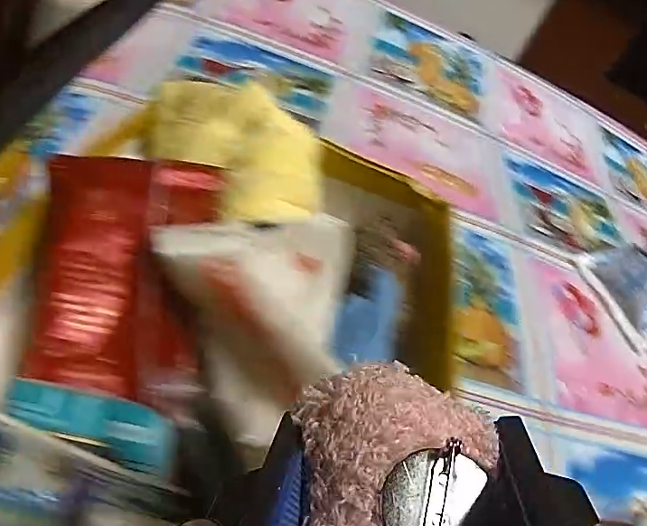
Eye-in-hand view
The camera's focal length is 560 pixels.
Estimate the distance from the camera to point (644, 457). (in mm) No need to be exact. Leave out the unit. -> 281
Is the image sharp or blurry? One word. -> Blurry
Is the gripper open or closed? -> Partly open, around an object
How much farther into the scene does point (90, 442) lie than the pink plush located at (380, 477) (mm)? No need to be exact. Leave out the unit. -> 57
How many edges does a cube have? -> Twelve edges
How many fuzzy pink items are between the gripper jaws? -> There is one fuzzy pink item between the jaws.
